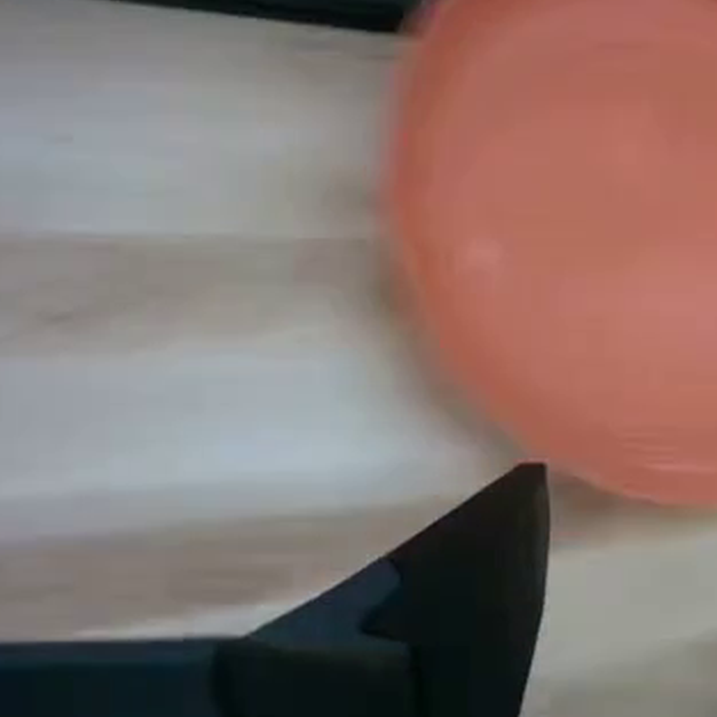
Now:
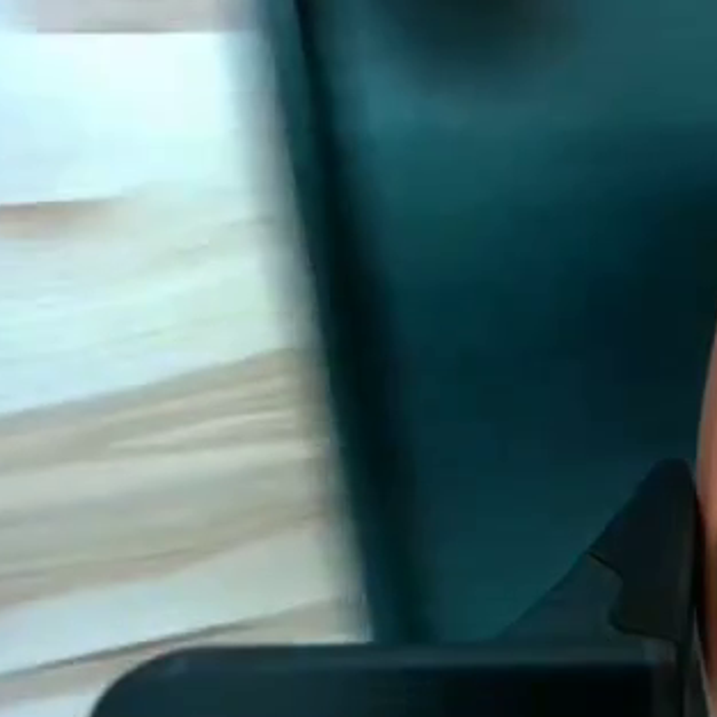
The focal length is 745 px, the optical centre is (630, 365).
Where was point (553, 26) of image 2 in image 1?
out of view
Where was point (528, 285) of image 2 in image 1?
out of view
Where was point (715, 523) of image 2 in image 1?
on the gripper
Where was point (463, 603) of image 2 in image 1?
out of view
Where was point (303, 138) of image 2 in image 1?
out of view
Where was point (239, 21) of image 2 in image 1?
out of view
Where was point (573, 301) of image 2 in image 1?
out of view
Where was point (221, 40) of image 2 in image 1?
out of view
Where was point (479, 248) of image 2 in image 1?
out of view
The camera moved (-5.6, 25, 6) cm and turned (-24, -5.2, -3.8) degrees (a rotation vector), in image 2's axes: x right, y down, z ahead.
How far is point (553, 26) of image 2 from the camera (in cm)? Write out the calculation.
Same point in image 1: out of view, so can't triangulate
Depth: about 24.2 cm
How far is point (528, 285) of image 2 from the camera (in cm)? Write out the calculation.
Same point in image 1: out of view, so can't triangulate
Depth: about 25.2 cm
